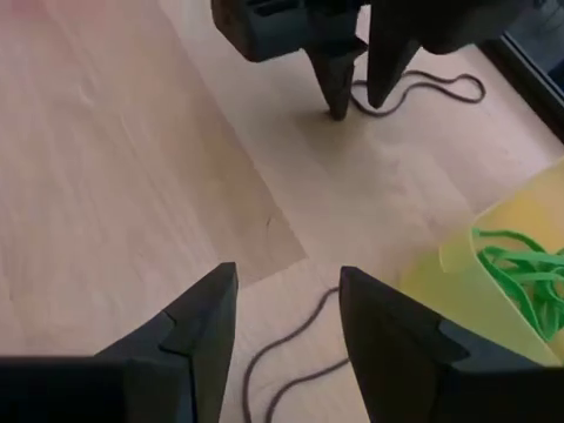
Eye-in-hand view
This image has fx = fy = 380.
Roughly how much farther back than the surface at [93, 47] is the surface at [477, 190]? Reply in plain English. That's about 60 mm.
I'm wondering how far the surface at [283, 170] is from the surface at [411, 384]. Reply in plain English. I'd say 181 mm.
depth from camera for the surface at [202, 268]
Reply in plain English. It's about 193 mm away.
Please report the distance between the lens and the surface at [411, 384]. Reply in plain English. Close to 70 mm.
Looking at this photo, is the surface at [306, 222] farther from the camera than the surface at [317, 94]? No
Determine the distance from the surface at [477, 190] to the surface at [306, 222]. Reply in plain English. Roughly 150 mm in a straight line.
